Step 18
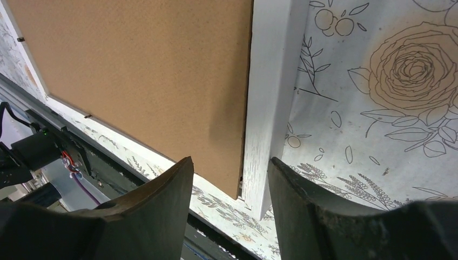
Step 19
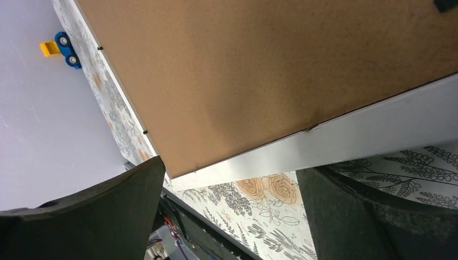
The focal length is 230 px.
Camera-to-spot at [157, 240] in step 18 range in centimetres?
8.1
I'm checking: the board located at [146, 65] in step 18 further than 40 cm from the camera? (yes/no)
No.
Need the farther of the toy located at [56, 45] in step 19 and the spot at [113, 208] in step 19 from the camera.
toy located at [56, 45] in step 19
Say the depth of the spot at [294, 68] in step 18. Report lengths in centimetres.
13.0
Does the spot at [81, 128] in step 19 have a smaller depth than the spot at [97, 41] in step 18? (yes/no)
No.
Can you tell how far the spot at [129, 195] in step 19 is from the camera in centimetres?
10.0
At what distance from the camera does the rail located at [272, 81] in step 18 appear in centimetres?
12.2
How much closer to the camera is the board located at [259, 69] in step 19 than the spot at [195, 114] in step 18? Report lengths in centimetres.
3.8
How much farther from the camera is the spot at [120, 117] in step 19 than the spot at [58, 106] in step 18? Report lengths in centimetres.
20.0
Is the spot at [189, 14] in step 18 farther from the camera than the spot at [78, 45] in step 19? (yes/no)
No.
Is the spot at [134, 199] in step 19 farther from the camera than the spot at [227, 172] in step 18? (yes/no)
No.
